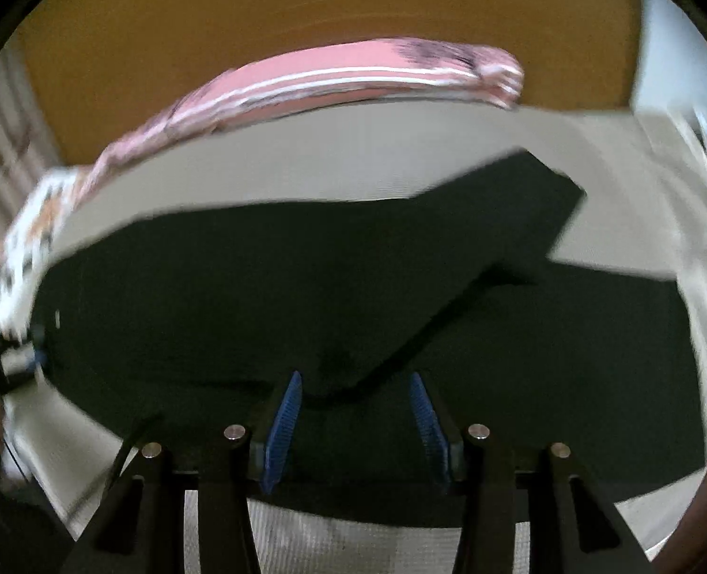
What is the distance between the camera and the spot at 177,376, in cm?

17.1 cm

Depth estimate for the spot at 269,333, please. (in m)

0.181 m

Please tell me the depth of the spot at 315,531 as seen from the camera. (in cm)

10.7 cm

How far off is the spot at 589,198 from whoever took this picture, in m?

0.248 m

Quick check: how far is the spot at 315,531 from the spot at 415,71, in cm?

54.1 cm

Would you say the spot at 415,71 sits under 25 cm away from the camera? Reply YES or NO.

NO

